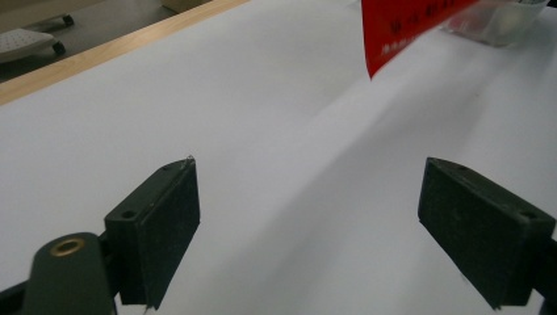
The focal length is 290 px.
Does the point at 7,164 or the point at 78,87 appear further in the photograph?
the point at 78,87

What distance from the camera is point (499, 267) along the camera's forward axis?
2.70 inches

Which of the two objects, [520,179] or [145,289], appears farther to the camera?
[520,179]

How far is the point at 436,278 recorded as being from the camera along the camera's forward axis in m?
0.167

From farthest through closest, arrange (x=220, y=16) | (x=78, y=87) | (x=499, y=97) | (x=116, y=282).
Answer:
1. (x=220, y=16)
2. (x=78, y=87)
3. (x=499, y=97)
4. (x=116, y=282)

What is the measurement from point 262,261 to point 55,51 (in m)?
1.835

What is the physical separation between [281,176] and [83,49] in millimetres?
1745

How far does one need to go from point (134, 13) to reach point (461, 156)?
2.066m

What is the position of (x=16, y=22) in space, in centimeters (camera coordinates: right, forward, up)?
(-93.3, 100.9, 47.9)

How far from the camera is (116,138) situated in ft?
0.808

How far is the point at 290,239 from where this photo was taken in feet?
0.605

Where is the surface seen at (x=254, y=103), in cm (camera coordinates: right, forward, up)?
(-2.4, 27.3, 5.2)

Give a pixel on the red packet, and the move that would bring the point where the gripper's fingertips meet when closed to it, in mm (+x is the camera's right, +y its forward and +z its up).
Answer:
[401, 30], offset (76, 84, 96)

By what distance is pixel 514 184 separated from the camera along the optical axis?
206mm

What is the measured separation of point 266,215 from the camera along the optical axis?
19.6cm

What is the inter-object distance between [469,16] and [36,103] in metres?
0.479

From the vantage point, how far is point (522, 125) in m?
0.246

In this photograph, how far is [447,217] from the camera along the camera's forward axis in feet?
0.282
